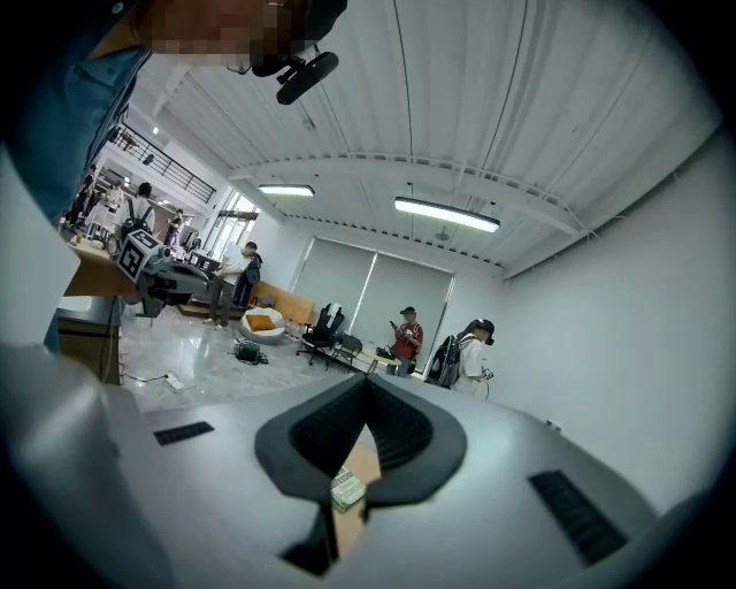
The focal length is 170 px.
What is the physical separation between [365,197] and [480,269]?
261.7 centimetres

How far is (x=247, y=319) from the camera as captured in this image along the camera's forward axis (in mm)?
2871

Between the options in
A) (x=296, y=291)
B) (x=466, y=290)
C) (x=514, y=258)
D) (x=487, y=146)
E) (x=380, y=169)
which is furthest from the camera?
(x=296, y=291)

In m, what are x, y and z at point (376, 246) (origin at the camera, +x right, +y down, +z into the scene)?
(0.187, -1.010, 3.848)

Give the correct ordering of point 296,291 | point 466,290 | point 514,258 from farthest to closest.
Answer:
point 296,291 → point 466,290 → point 514,258

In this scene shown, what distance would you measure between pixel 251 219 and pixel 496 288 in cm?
755.7

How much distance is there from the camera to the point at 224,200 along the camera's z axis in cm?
597.6

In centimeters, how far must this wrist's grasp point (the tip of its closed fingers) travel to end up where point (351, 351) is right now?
345.7

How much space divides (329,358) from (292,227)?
3550 mm

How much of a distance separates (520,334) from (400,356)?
6.301 ft

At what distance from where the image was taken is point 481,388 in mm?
2523

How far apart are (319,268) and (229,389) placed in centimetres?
320.2

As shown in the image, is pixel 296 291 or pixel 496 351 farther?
pixel 296 291

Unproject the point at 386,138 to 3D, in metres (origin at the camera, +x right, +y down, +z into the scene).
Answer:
(0.184, -1.512, 1.384)

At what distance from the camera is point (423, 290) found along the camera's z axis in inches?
138.31

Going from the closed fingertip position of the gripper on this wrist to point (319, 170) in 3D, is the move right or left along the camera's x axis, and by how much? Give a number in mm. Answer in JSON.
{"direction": "left", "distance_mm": 629}

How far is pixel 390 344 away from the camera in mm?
3503

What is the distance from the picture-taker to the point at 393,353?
9.184 ft

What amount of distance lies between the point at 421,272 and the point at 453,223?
4.440ft

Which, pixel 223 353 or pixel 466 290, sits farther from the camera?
pixel 466 290

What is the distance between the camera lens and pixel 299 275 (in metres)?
4.235

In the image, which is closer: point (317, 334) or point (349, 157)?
point (349, 157)

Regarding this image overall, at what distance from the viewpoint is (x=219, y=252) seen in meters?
5.466

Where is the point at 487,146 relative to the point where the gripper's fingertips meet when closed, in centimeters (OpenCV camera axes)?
(102.9, -130.1, 94.9)

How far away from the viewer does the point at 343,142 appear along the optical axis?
5.139 ft

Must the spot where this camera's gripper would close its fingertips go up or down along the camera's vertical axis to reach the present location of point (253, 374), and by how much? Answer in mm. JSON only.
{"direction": "down", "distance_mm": 1003}

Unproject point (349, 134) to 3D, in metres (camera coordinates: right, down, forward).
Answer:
(-0.202, -1.643, 1.437)
